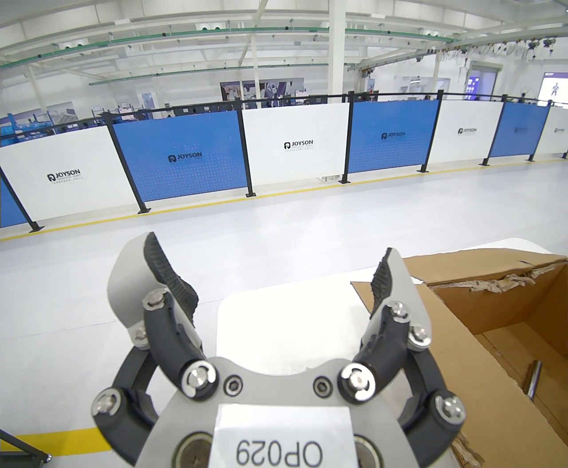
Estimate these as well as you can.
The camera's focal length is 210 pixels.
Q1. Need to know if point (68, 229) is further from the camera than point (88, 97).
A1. no

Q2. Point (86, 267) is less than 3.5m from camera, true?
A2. yes

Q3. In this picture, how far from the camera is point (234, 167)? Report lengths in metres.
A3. 2.68

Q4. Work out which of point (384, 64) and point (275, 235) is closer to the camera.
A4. point (275, 235)

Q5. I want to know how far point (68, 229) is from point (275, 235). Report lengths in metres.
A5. 2.50

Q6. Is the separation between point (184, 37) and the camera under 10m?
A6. yes

